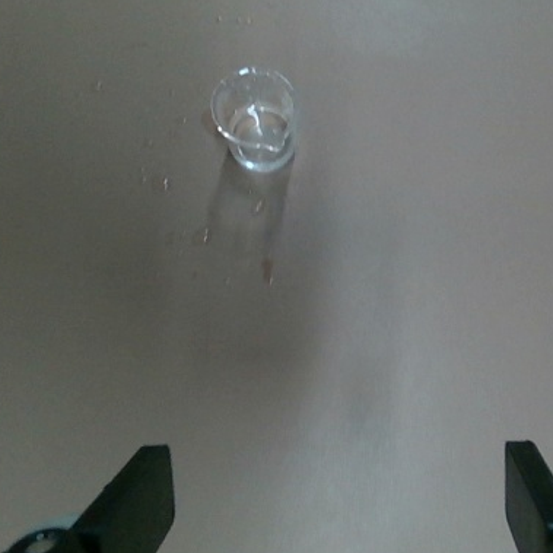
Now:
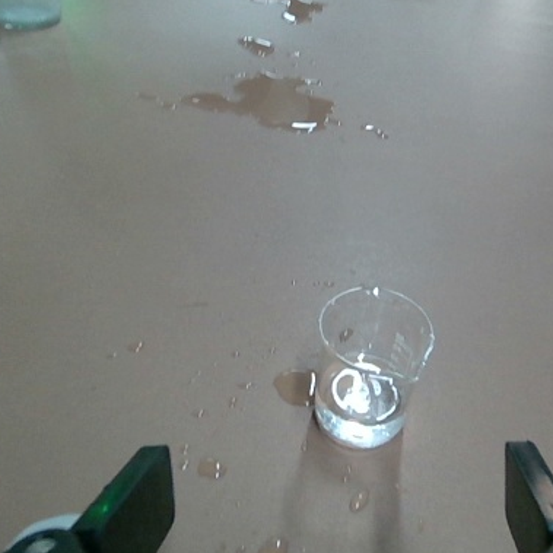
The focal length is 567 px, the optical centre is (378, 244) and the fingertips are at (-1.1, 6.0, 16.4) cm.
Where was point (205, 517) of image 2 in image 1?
[158, 216]
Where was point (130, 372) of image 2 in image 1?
[96, 109]
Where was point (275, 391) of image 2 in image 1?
[202, 125]
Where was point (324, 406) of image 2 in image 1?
[233, 143]
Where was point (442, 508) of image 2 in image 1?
[313, 214]
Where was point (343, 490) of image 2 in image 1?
[248, 199]
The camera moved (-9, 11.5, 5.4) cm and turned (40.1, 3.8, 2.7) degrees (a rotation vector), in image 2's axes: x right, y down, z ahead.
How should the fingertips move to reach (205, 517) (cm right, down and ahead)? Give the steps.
Same point in image 1: (158, 216)
Lens distortion: small
With the camera's turn undone = (158, 216) rotated by (-40.1, -3.8, -2.7) degrees = (55, 700)
Shift in y = 700 − 517 = 183 px
Pixels from centre = 700 − 244 = 456 px
Depth = (focal length × move down − pixels from centre × move ahead) ÷ shift = (567 × 11.5 − 456 × 5.4) ÷ 183 = (6520.5 − 2462.4) ÷ 183 = 4058.1 ÷ 183 = 22.2 cm
Right of the camera ≈ -6.9 cm
Down from the camera ≈ 10.8 cm
Offset = (right, down, depth) − fingertips = (-6.9, 10.8, 22.2) − (-1.1, 6.0, 16.4) = (-5.8, 4.8, 5.8) cm
If I closed now, would that point be between the fingertips? no
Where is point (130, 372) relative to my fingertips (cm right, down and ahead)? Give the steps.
Same point in image 1: (96, 109)
Lens distortion: small
With the camera's turn undone = (96, 109) rotated by (-40.1, -3.8, -2.7) degrees = (18, 550)
Shift in y = 550 − 372 = 178 px
Pixels from centre = 550 − 244 = 306 px
Depth = (focal length × move down − pixels from centre × move ahead) ÷ shift = (567 × 11.5 − 306 × 5.4) ÷ 178 = (6520.5 − 1652.4) ÷ 178 = 4868.1 ÷ 178 = 27.3 cm
Right of the camera ≈ -12.1 cm
Down from the camera ≈ 6.3 cm
Offset = (right, down, depth) − fingertips = (-12.1, 6.3, 27.3) − (-1.1, 6.0, 16.4) = (-11.0, 0.3, 10.9) cm
If I closed now, would that point be between the fingertips? no
